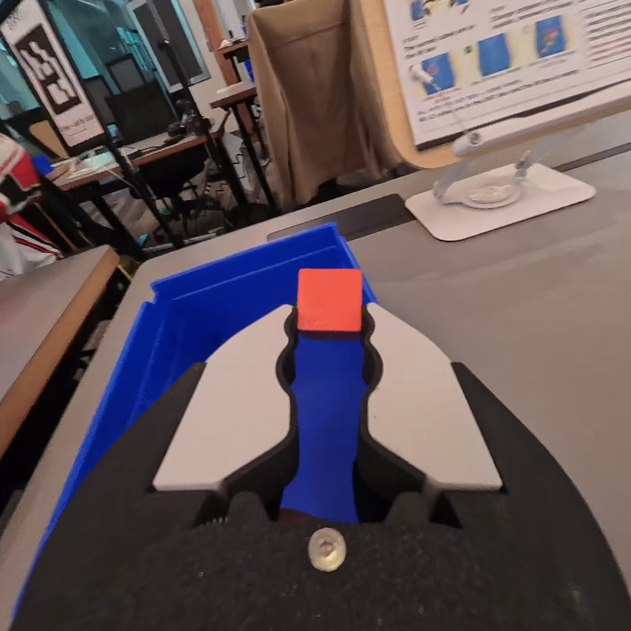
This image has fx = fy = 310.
Depth to pixel 473,37, please. [centimetres] Just the number.
Answer: 32.0
What's the z-distance of pixel 197,461 from the camera in centimetres? Just the number.
Answer: 6.6
Tell me: pixel 141,211 or pixel 421,15, which is nearer the camera?
Answer: pixel 421,15
